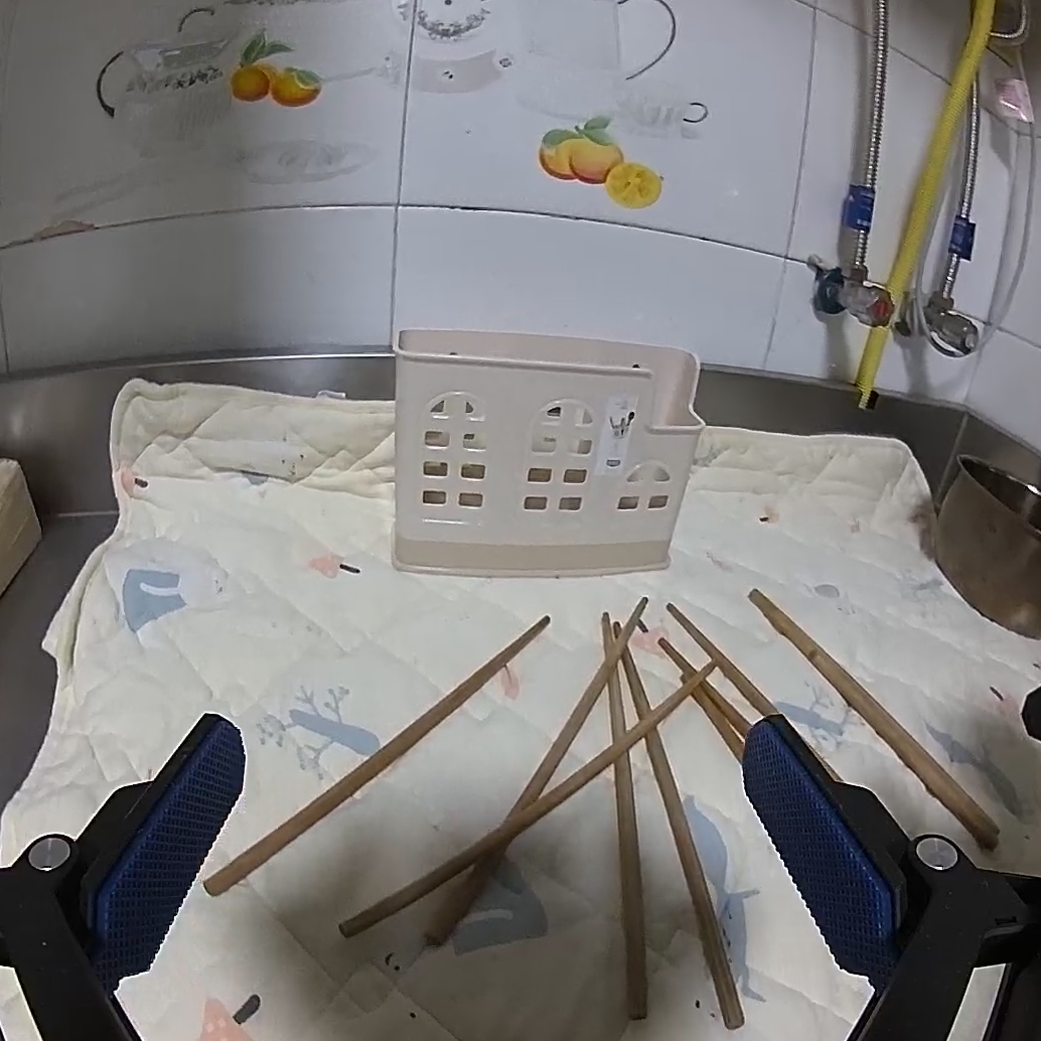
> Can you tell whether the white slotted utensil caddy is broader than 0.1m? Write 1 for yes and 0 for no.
1
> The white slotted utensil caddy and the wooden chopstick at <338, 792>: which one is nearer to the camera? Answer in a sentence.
Between the white slotted utensil caddy and the wooden chopstick at <338, 792>, the one closer to the camera is the wooden chopstick.
